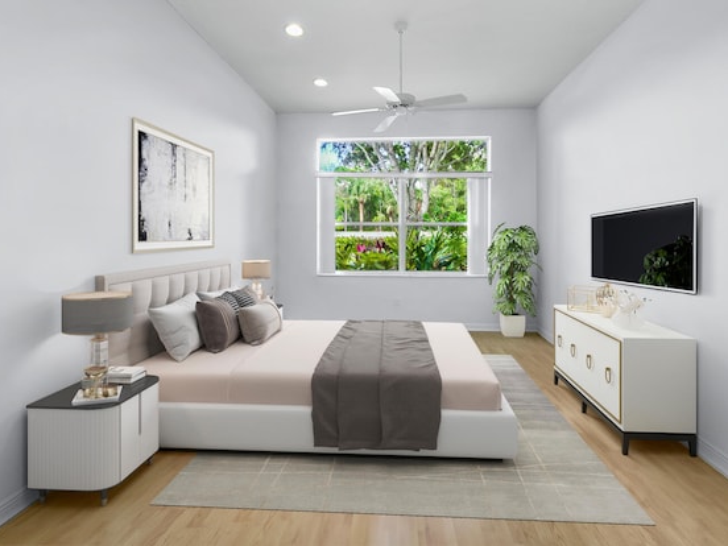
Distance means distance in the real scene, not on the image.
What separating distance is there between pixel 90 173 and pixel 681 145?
3616 mm

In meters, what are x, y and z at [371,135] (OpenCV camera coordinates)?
(0.09, -1.88, 6.78)

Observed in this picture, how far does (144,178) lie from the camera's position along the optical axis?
3.34 m

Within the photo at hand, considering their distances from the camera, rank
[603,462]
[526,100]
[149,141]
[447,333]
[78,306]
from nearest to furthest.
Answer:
[78,306], [603,462], [149,141], [447,333], [526,100]

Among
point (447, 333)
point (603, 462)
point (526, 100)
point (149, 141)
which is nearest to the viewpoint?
point (603, 462)

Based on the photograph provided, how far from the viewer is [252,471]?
2671 mm

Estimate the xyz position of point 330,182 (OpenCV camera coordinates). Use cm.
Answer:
(-48, -127, 696)

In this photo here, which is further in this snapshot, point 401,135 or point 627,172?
point 401,135

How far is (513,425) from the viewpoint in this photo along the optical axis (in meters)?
2.74

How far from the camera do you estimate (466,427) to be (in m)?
2.75

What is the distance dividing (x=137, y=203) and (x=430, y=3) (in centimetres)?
257

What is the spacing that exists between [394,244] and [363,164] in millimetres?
1215

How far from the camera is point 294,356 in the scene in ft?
10.6

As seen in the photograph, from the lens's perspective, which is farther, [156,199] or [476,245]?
[476,245]

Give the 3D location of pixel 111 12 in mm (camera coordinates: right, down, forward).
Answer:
(-1509, -1555, 2910)

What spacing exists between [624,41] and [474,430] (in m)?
3.39

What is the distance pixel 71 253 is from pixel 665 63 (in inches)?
154

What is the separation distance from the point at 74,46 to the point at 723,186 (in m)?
3.61

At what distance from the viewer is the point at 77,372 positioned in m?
2.67

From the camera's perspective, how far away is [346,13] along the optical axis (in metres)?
3.85

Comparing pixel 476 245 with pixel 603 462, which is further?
pixel 476 245

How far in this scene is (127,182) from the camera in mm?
3150

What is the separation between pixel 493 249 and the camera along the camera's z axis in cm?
648
